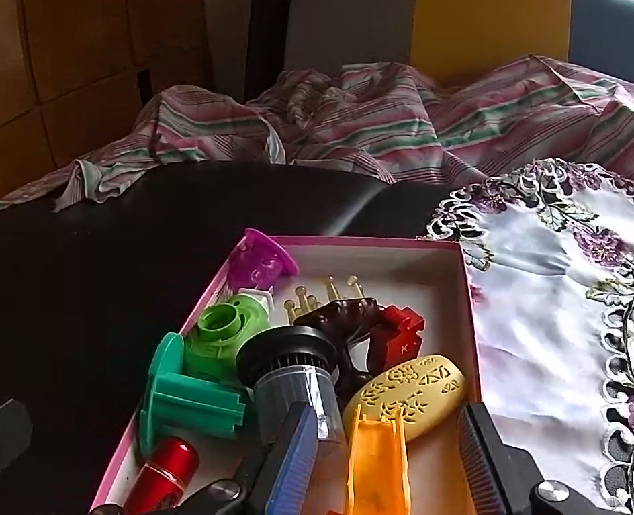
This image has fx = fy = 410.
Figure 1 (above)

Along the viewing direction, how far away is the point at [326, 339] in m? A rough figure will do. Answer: 0.22 m
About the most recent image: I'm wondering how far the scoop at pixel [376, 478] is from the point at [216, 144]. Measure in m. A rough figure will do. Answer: 0.67 m
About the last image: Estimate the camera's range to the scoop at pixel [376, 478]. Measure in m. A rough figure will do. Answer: 0.15 m
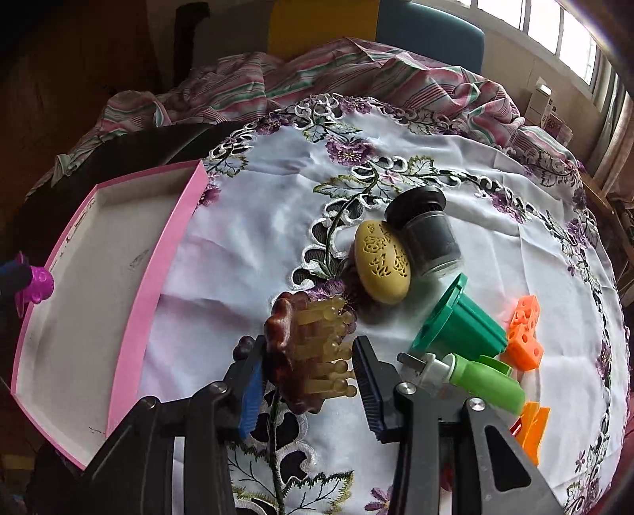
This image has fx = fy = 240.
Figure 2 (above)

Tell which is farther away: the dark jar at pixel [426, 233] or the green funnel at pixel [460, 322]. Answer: The dark jar
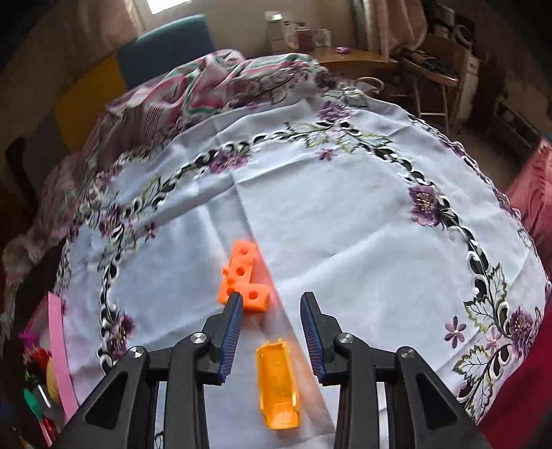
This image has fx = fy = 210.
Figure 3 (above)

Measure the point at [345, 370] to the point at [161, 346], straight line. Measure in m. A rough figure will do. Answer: 0.19 m
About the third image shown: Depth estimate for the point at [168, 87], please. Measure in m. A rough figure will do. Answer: 0.36 m
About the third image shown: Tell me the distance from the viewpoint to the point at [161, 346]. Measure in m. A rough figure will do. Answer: 0.17 m
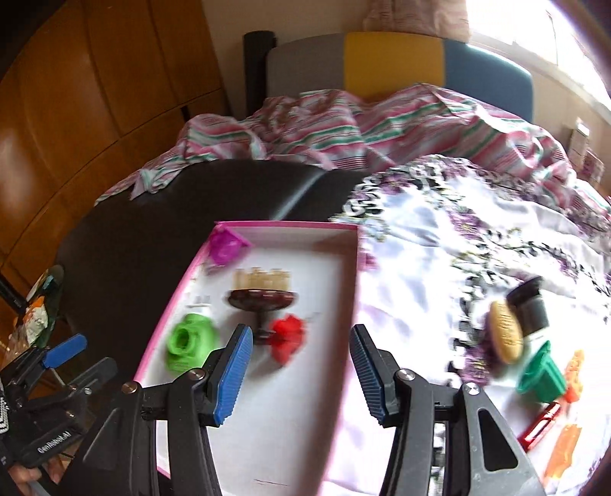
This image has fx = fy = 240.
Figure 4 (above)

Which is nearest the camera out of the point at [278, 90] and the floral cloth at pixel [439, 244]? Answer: The floral cloth at pixel [439, 244]
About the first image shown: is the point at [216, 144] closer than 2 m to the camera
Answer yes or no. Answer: Yes
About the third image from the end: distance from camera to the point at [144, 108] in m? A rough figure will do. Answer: 0.43 m
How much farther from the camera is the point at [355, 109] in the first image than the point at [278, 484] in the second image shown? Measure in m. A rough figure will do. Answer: 0.62 m
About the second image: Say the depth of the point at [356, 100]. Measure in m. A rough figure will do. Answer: 0.35 m
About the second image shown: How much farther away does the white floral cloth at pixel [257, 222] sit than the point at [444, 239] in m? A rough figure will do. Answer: 0.05 m
